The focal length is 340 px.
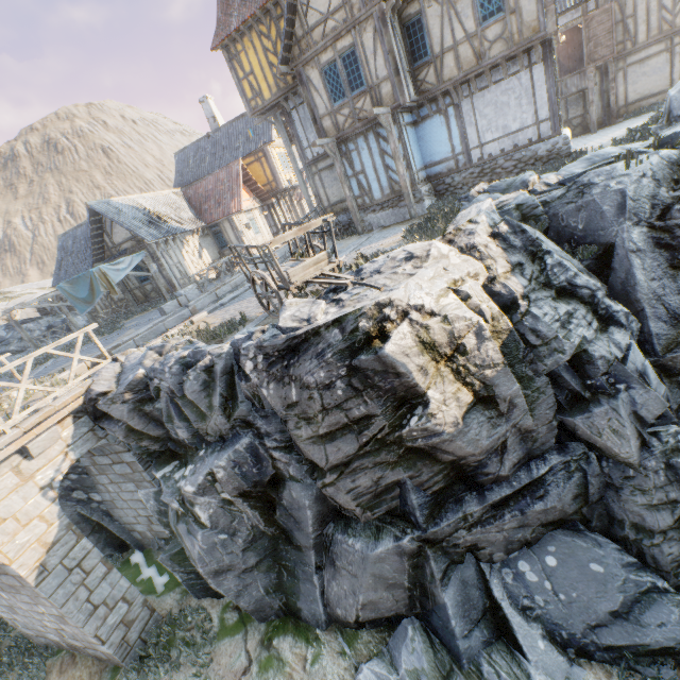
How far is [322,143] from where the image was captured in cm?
1359

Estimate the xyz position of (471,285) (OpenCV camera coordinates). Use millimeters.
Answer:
(2411, -1005, 6246)

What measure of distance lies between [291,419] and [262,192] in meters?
23.4

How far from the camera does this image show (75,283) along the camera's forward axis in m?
17.6

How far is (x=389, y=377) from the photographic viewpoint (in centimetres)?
566

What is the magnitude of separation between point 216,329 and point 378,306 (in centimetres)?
431

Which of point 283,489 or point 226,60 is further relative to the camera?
point 226,60

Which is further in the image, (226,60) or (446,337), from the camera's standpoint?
(226,60)

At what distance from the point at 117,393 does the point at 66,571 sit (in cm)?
396

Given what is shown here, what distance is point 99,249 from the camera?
2044 centimetres

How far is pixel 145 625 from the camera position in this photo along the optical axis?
8680 mm

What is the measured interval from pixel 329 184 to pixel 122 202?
12.7 meters

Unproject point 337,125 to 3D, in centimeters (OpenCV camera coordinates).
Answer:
(-11, -884, 1403)

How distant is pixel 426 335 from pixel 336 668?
24.2 ft

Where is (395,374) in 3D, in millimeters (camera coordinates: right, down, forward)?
(911, 564, 5555)

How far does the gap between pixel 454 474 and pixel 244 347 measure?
15.8 feet

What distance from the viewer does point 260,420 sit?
6.87 meters

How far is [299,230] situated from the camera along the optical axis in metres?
6.89

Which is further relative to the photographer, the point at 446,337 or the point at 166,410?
the point at 166,410

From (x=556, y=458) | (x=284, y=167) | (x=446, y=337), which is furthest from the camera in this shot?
(x=284, y=167)

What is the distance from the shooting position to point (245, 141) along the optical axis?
26.0m

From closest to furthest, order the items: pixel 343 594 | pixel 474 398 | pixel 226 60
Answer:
pixel 474 398
pixel 343 594
pixel 226 60

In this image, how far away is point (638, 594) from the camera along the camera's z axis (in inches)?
251
